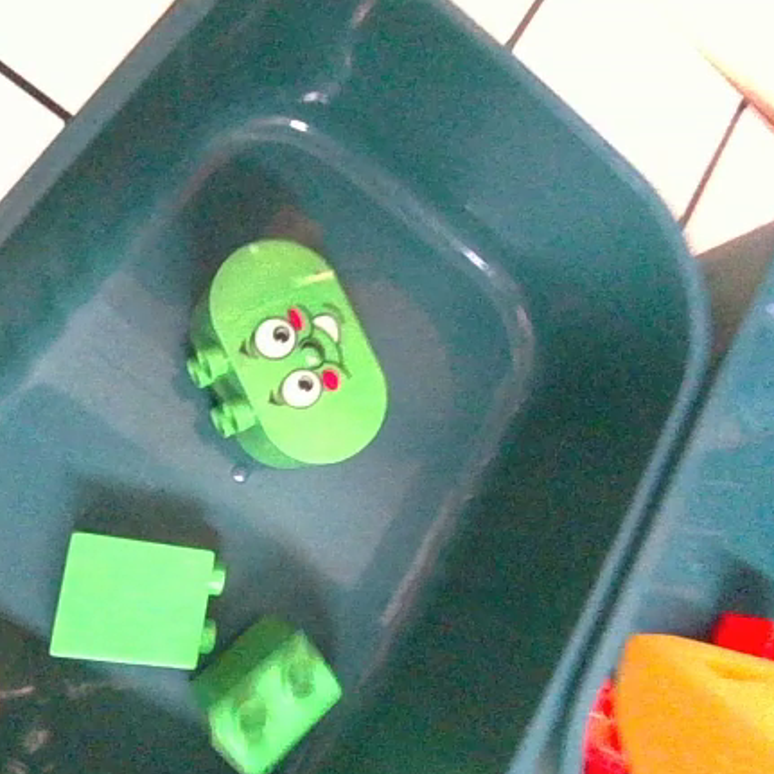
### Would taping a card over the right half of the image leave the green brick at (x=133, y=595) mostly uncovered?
yes

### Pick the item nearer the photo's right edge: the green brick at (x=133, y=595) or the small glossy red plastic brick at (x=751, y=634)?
the small glossy red plastic brick

